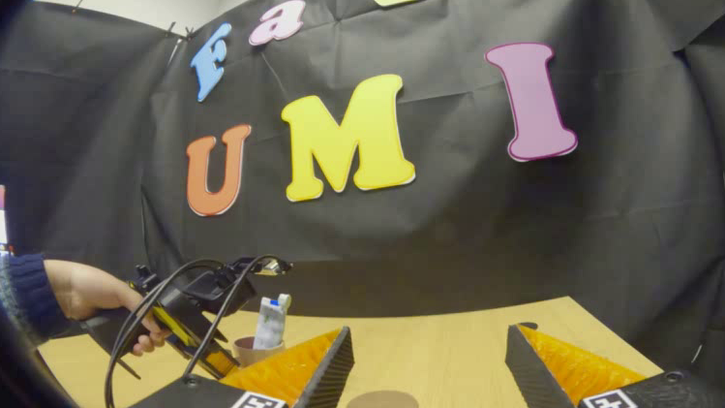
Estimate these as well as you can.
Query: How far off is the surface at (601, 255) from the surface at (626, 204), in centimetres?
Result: 14.2
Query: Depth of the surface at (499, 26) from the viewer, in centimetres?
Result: 61.2
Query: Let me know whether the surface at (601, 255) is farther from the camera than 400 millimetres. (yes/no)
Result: Yes
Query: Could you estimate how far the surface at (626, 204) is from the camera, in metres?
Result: 0.489
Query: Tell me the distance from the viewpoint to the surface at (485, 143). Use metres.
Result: 0.616
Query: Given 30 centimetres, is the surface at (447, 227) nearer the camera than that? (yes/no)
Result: No
